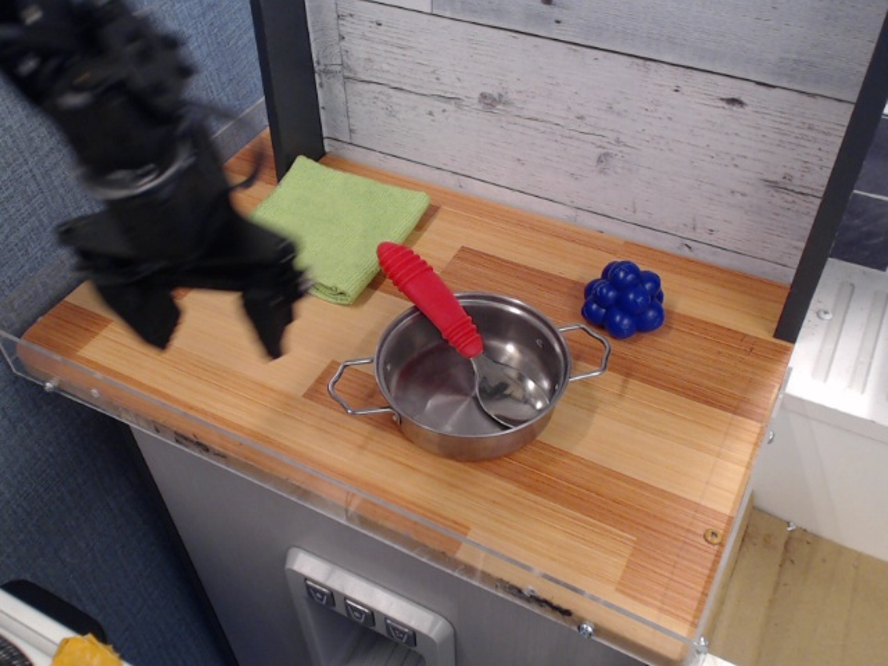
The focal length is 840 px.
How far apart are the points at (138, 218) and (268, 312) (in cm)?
6.3
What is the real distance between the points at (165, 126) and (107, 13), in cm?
5.2
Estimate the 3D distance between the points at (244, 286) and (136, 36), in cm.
11.0
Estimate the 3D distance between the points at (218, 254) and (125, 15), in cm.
10.0
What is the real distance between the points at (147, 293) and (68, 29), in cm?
16.5
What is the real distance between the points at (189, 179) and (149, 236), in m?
0.03
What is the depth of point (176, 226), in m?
0.32
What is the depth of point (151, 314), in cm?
38.2
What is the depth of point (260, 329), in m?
0.36
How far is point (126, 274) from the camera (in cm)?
35.9
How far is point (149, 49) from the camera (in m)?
0.28
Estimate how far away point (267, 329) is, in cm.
35.9
